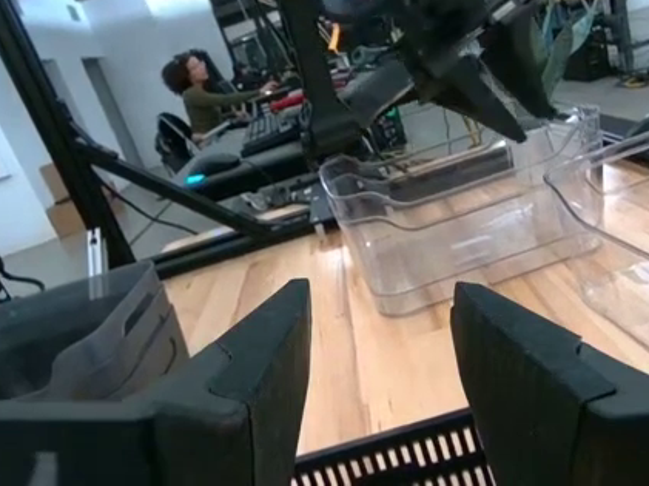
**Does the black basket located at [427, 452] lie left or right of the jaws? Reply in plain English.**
I'd say right.

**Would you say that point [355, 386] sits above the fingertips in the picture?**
No.

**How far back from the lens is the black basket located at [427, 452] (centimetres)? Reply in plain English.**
26.1 centimetres from the camera.

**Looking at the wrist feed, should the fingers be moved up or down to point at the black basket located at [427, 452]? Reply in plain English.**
That's a move down.

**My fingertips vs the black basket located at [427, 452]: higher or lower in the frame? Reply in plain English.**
The fingertips are higher in the frame.

